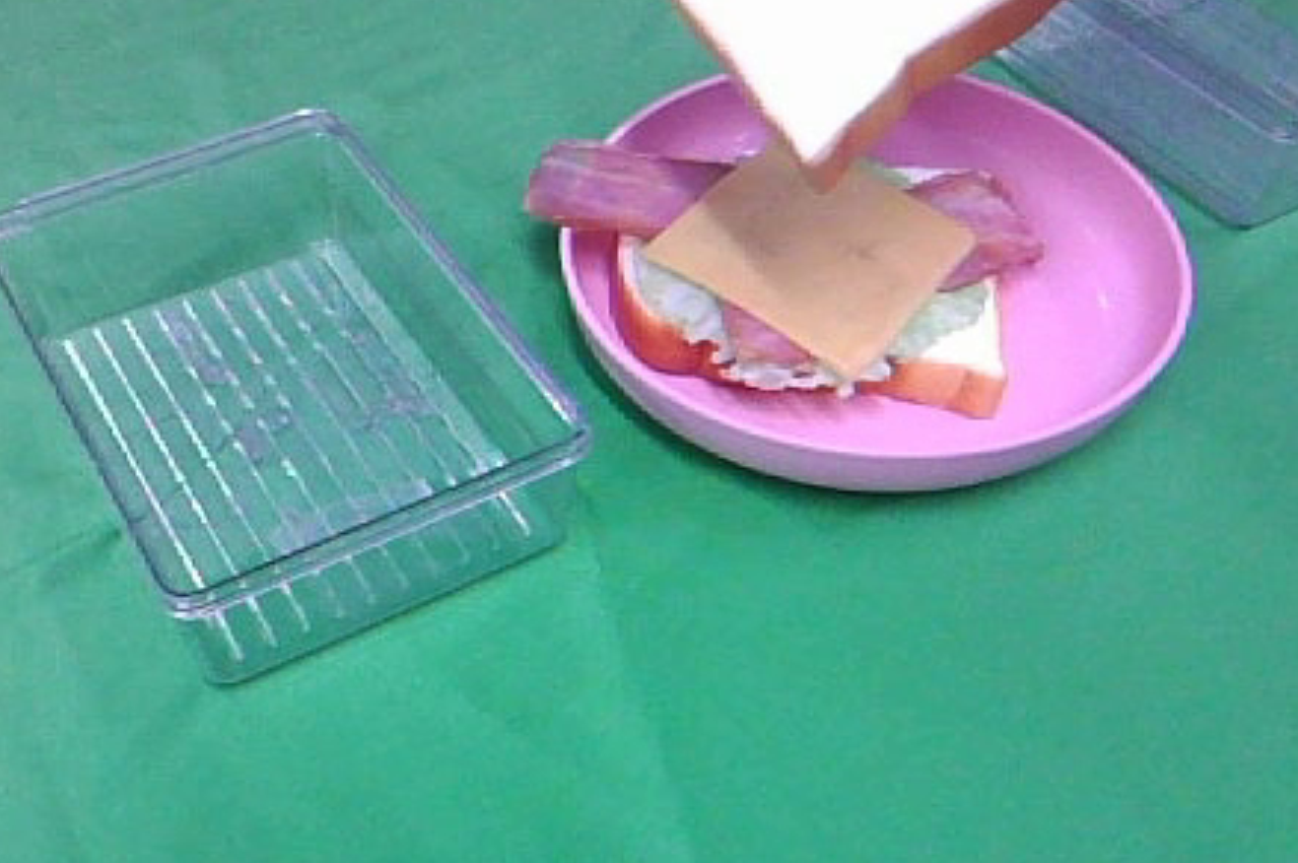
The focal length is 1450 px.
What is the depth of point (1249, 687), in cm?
42.5
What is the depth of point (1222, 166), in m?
0.545
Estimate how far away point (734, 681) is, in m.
0.428
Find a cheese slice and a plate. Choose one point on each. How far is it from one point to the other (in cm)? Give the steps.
Cheese slice: pixel (838, 261), depth ≈ 48.3 cm
Plate: pixel (1101, 311), depth ≈ 50.8 cm
Gap across the image ≈ 9.7 cm
Depth gap = 50.8 - 48.3 = 2.5 cm
Distance = √(gap across the image² + depth gap²) = √(9.7² + 2.5²) = 10.0 cm
